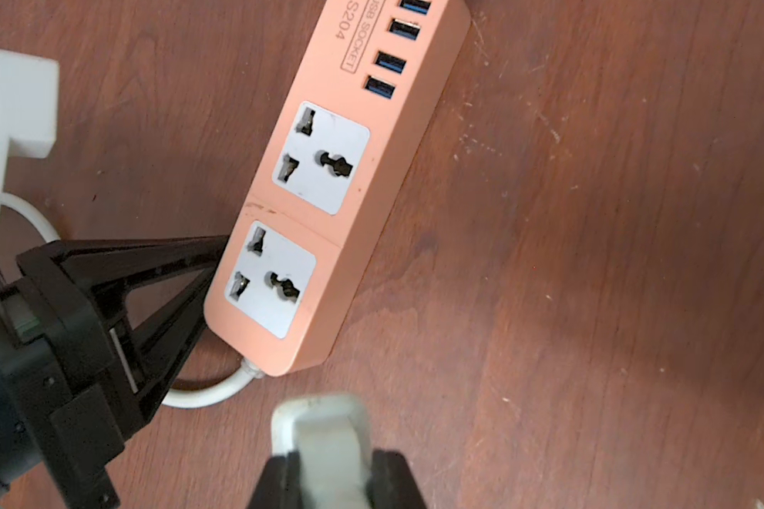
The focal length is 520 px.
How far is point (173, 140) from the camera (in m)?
0.28
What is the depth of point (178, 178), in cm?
27.4
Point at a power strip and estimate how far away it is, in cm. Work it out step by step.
Pixel: (397, 18)
Edge pixels: (272, 136), (398, 189)
Apparent size = sqrt((398 - 272)^2 + (189 - 136)^2) = 137 px
Physical size: about 5.5 cm
Distance = focal length * physical size / apparent size = 520 * 5.5 / 137 = 20.9 cm
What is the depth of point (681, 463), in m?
0.17
